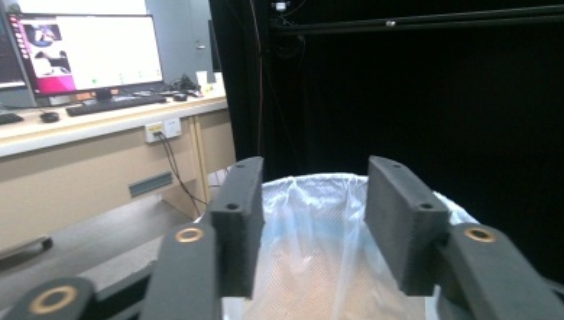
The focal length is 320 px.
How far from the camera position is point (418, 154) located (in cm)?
115.1

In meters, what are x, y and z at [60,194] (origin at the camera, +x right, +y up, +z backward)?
(-0.897, -0.141, -1.263)

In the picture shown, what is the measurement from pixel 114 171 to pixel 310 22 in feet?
3.48

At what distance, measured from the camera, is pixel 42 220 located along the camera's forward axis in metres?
1.24

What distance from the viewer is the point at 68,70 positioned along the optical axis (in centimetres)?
148.4

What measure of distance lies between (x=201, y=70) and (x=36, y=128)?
13.092 feet

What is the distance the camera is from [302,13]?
1.31m

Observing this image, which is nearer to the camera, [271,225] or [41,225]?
[271,225]

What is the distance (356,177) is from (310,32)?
1.08 meters

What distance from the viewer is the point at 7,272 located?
1.52m

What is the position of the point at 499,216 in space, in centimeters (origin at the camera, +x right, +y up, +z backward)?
(71.5, -18.6, -101.6)

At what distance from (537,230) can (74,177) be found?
1682 mm

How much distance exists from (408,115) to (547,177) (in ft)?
1.46

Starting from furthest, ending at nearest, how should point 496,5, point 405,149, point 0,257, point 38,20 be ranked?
point 0,257 → point 38,20 → point 405,149 → point 496,5

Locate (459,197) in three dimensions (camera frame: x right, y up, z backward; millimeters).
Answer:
(622, -132, -1091)

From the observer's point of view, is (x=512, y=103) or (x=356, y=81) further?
(x=356, y=81)

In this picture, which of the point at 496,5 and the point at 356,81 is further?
the point at 356,81

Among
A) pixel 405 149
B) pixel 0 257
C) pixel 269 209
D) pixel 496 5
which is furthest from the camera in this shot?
pixel 0 257

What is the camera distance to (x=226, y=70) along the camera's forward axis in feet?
4.45

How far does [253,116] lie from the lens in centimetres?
147.6

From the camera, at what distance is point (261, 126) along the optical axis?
1472 millimetres

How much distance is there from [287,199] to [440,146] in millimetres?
932

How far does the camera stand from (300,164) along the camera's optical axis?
62.81 inches
